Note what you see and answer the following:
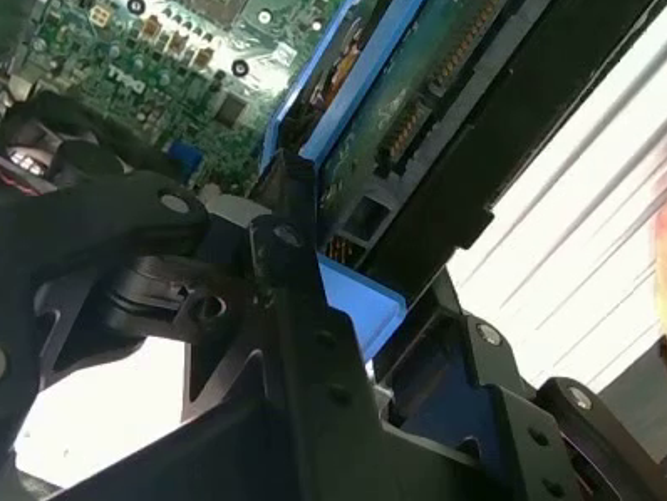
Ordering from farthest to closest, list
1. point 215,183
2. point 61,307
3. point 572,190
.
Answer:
point 572,190 > point 215,183 > point 61,307

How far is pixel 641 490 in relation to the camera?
10.6 cm

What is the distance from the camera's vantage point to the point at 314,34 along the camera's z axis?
0.424 metres

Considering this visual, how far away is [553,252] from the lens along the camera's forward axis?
1.739 ft

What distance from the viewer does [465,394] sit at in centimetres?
11.4

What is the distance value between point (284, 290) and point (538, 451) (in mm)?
43

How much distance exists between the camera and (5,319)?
0.245ft

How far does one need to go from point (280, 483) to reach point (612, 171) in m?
0.480

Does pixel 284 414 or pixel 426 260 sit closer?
pixel 284 414

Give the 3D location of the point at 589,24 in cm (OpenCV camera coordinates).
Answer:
(4.1, -3.7, 10.9)

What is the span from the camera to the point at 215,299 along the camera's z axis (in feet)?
0.363

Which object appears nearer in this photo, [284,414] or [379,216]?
[284,414]

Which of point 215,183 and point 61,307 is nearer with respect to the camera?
point 61,307

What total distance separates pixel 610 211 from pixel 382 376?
0.429 meters

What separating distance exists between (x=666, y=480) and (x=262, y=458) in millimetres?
71

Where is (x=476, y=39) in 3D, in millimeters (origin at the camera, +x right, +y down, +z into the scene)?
(24, -36, 115)

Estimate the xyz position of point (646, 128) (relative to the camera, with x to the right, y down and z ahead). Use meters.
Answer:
(0.222, -0.087, 0.478)

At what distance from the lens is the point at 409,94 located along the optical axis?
127 millimetres

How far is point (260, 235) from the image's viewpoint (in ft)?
0.382

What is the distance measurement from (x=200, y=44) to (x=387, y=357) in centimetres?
34.1

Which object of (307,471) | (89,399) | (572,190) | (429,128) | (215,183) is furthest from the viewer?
(89,399)

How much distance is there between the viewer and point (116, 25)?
420 millimetres

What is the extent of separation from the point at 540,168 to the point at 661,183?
0.093m
